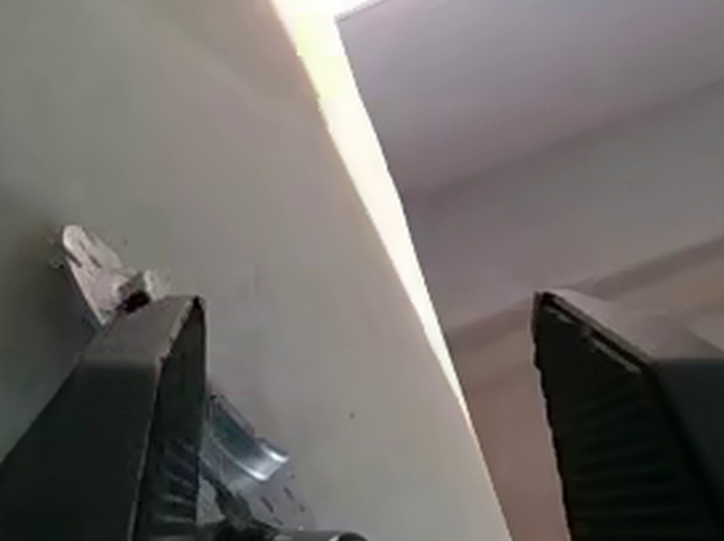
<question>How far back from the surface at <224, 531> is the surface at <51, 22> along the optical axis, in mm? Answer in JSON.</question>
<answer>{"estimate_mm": 51}</answer>
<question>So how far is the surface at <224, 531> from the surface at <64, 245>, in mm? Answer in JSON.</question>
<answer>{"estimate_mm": 80}</answer>
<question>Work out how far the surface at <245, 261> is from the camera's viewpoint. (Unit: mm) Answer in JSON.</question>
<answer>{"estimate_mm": 403}</answer>
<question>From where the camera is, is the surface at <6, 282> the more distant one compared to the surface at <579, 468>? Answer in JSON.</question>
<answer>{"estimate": true}</answer>
